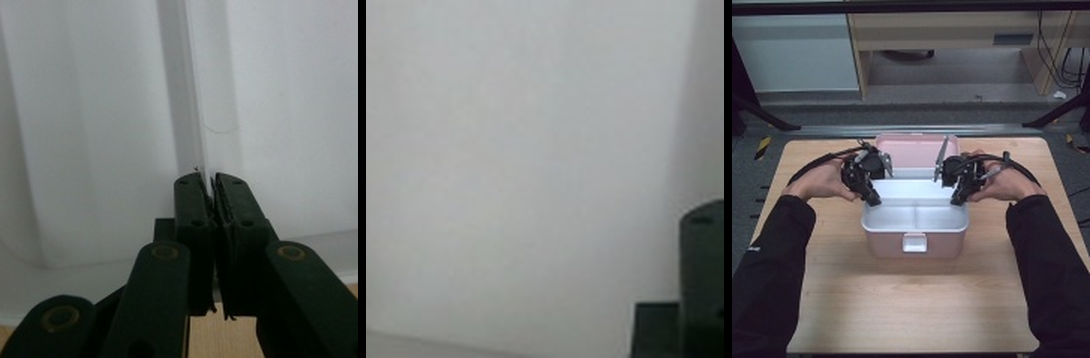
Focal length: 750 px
(1) Distance between the point at (x=694, y=53) and the point at (x=481, y=273) please
A: 3 in B: 2 in C: 1 in
Solution: A
(2) Between the point at (x=498, y=98) and the point at (x=443, y=308), how far is it?
A: 8 in B: 4 in C: 16 in D: 2 in
Solution: D
(3) Tell me how far into the scene the point at (x=694, y=53) sits, measured from the camera.
A: 4 in B: 2 in C: 7 in
Solution: C
(4) Estimate the distance from the camera to the point at (x=443, y=308).
A: 20 in B: 5 in C: 8 in D: 12 in
Solution: C
(5) Need depth of the point at (x=481, y=273) from the camera.
A: 16 in B: 34 in C: 8 in
Solution: C
